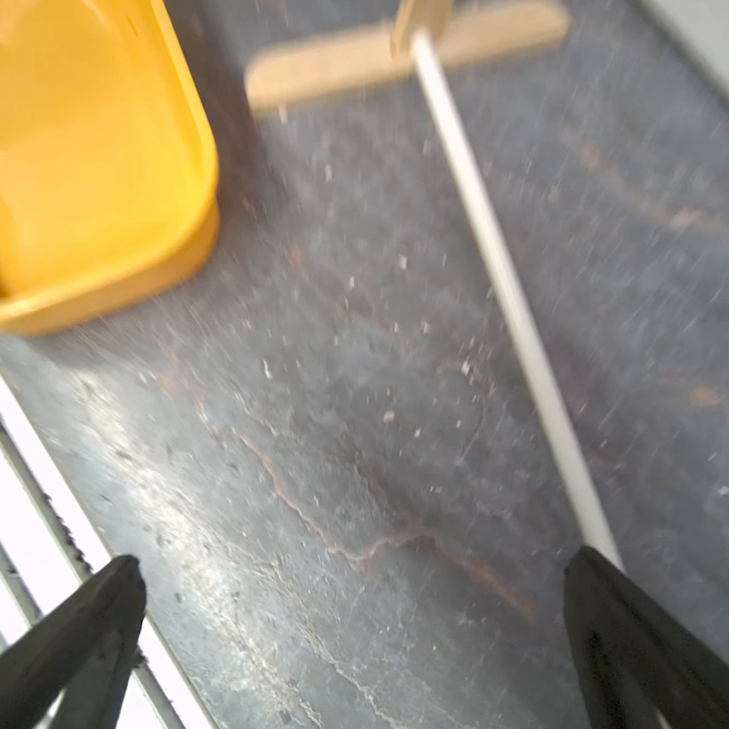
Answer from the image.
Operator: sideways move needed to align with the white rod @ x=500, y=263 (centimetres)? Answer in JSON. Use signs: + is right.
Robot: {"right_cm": 8.8}
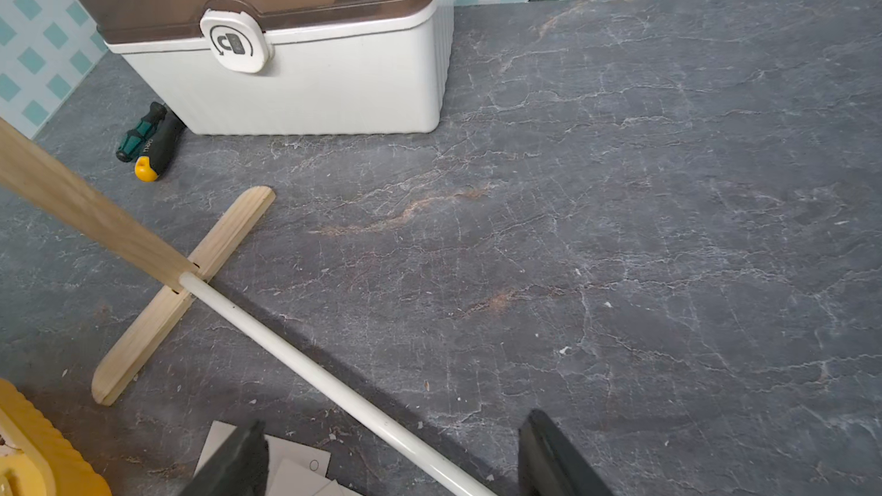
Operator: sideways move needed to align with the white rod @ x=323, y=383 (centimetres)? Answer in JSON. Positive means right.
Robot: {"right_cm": -4.9}
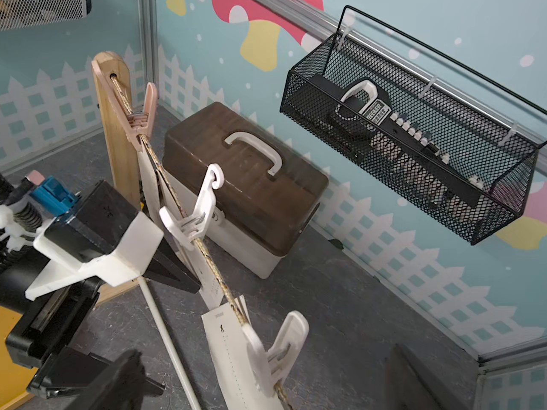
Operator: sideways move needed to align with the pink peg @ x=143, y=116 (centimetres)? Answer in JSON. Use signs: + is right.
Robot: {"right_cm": -9.6}
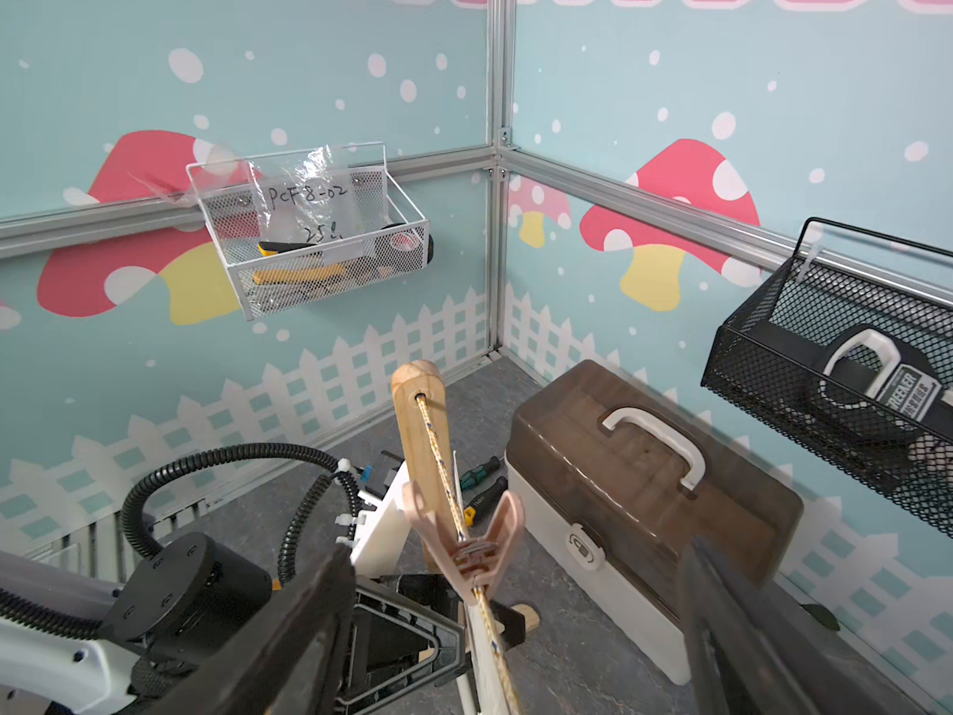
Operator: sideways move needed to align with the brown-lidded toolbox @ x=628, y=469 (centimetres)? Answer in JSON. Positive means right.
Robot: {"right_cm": 13.4}
